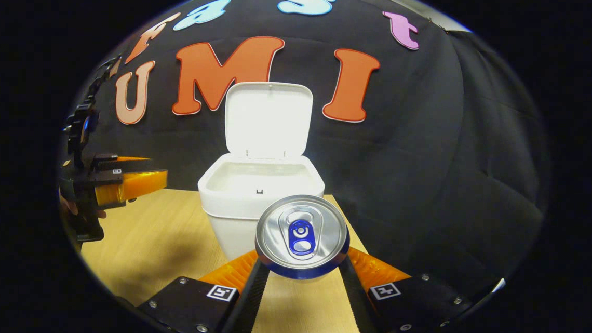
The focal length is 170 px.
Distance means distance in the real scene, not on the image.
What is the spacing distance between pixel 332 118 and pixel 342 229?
19.16 inches

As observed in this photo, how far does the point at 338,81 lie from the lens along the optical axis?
44.3cm

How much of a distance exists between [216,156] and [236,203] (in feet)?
1.425

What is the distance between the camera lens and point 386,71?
1.347ft

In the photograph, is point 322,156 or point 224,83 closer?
point 224,83

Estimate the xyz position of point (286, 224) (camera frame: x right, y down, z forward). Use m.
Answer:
(-0.006, 0.042, 0.101)

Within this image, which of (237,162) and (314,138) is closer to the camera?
(237,162)

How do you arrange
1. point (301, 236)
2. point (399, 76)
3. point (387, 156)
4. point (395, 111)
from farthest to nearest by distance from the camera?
point (387, 156), point (395, 111), point (399, 76), point (301, 236)

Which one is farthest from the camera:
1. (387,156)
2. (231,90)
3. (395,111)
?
(387,156)

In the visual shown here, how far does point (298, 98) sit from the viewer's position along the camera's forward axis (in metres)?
0.331

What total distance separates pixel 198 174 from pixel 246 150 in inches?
15.27

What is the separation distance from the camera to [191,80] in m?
0.373

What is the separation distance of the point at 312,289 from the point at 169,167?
2.451 ft

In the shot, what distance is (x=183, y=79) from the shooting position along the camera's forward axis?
1.194 ft

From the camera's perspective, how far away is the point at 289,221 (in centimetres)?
10.2

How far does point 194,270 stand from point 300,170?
41.7 centimetres

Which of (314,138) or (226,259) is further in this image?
(314,138)

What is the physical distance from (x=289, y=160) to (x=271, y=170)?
53 mm

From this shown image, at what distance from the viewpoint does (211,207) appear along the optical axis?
0.211 m

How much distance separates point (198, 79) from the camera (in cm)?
37.6

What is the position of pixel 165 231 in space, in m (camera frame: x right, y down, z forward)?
(-0.462, 0.247, 0.405)

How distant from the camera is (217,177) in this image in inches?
11.18

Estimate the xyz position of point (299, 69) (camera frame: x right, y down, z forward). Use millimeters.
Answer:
(9, -325, 412)
